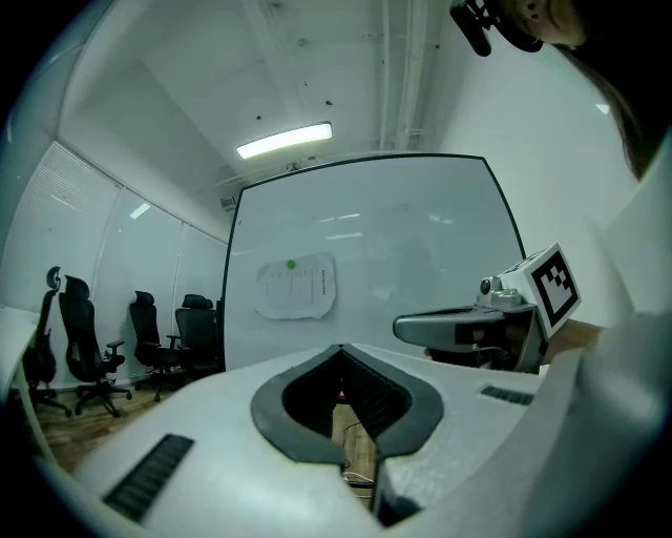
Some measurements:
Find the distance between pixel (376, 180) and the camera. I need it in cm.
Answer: 56cm
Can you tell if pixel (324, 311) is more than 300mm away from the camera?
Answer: Yes
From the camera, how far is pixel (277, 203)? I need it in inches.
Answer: 25in
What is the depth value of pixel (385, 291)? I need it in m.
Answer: 0.46m
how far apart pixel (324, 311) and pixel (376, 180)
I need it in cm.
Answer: 52cm
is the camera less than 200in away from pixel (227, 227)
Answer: Yes
